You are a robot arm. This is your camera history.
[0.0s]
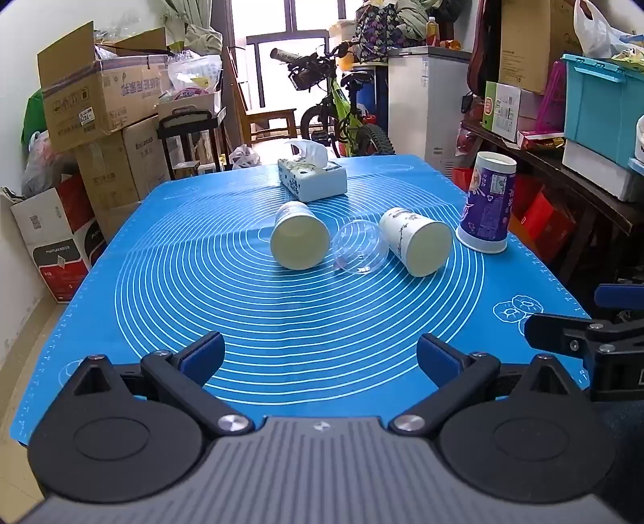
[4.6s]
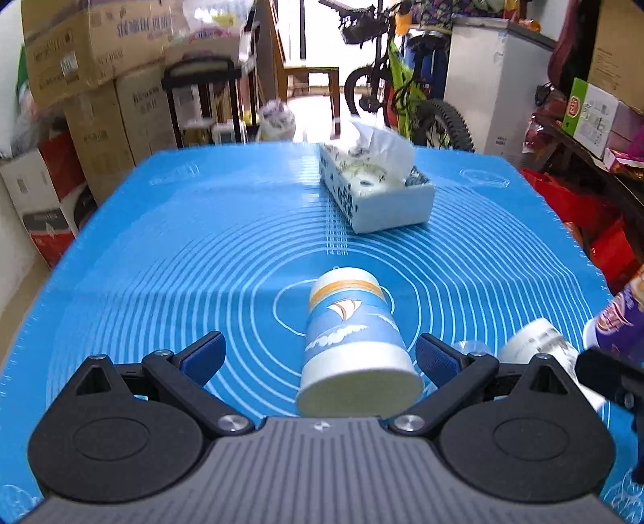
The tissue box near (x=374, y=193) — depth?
Approx. 27.4 centimeters.
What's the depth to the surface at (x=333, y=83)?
Approx. 153.1 centimeters.
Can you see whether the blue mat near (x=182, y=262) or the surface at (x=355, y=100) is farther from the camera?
The surface at (x=355, y=100).
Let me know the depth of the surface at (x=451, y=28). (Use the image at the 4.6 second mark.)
Approx. 121.5 centimeters.
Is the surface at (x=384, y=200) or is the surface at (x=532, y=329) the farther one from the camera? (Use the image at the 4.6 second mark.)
The surface at (x=384, y=200).
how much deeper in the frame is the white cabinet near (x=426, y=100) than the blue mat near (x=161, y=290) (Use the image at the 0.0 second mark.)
Approx. 94.0 centimeters.
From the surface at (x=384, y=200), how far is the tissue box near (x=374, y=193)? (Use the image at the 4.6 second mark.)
Approx. 1.3 centimeters.
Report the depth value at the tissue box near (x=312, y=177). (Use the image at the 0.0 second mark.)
Approx. 49.1 centimeters.
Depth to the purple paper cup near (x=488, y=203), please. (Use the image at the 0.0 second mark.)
Approx. 33.8 centimeters.
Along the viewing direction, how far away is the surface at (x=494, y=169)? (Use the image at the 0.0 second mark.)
Approx. 31.4 centimeters.
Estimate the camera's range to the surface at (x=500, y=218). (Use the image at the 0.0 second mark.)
Approx. 34.2 centimeters.
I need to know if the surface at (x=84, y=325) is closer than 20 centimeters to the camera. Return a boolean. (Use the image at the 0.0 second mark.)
False
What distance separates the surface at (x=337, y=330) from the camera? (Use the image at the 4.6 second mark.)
Approx. 15.4 centimeters.
